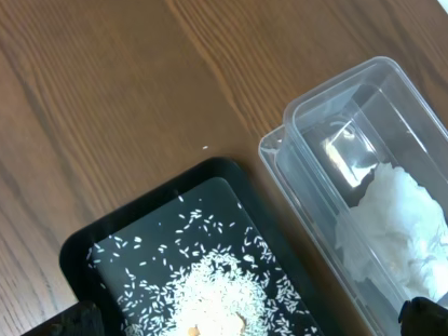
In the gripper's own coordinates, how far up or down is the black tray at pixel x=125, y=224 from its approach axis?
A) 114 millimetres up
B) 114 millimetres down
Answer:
B)
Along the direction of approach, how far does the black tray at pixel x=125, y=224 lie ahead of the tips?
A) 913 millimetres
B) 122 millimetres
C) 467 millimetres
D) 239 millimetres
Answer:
D)
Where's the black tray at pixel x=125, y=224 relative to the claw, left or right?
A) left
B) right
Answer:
A)
